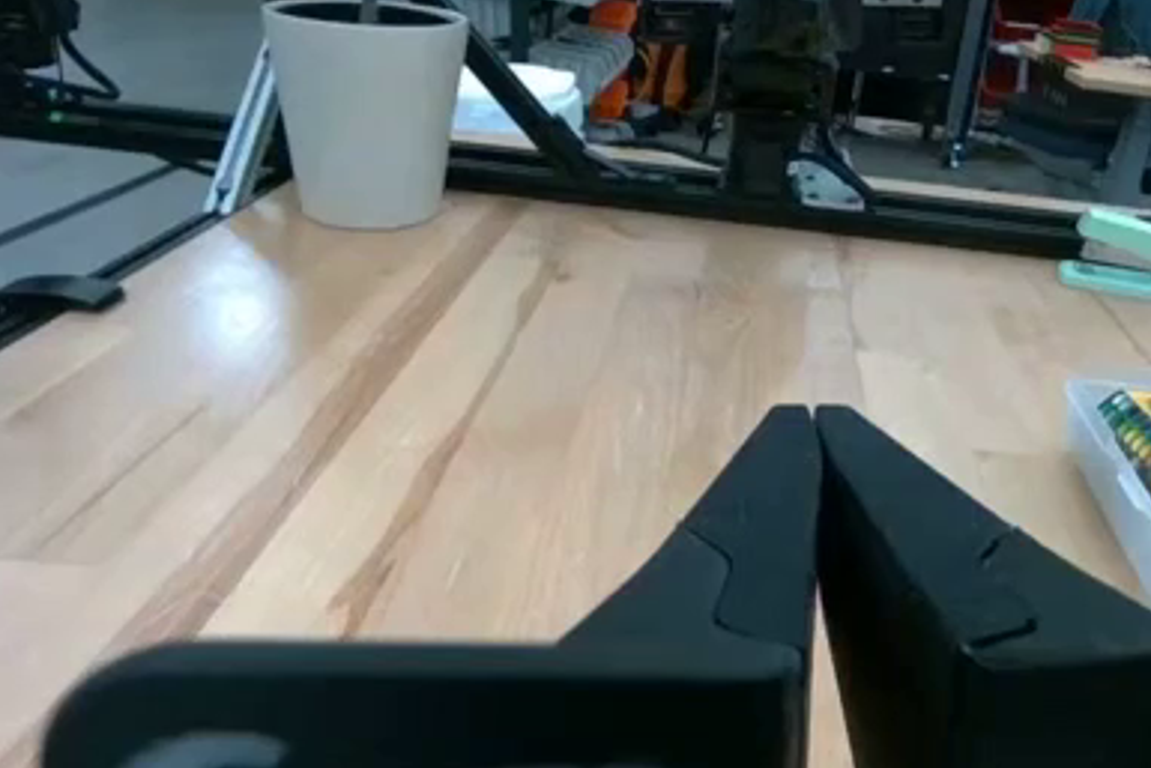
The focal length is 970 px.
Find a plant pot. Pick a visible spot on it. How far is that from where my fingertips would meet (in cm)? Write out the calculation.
Where the fingertips would meet: at (806, 441), depth ≈ 10.9 cm
Plant pot: at (366, 76), depth ≈ 60.2 cm
Ahead = object depth - fingertip depth = 60.2 - 10.9 = 49.3 cm
Right of the fingertips ≈ -22.7 cm
Down from the fingertips ≈ -14.4 cm
Total distance = √(ahead² + right² + down²) = √(49.3² + (-22.7)² + (-14.4)²) = 56.2 cm
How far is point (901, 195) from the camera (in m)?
0.783
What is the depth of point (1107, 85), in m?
2.320
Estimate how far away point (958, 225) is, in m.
0.743
